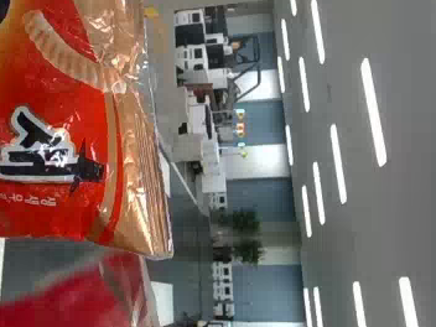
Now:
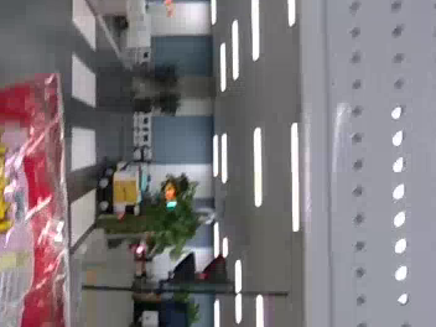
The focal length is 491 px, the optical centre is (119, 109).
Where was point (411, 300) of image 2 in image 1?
out of view
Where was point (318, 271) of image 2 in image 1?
out of view
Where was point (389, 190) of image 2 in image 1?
out of view
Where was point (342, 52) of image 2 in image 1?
out of view
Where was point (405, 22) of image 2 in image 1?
out of view
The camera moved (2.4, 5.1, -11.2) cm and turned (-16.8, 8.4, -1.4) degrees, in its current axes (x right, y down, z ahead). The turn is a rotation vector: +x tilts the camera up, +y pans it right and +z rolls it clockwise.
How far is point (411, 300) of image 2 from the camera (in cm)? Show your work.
Match in image 1: out of view, so can't triangulate
Depth by eye: about 27.2 cm
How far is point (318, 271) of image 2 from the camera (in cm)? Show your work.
Match in image 1: out of view, so can't triangulate
Depth by eye: about 27.7 cm
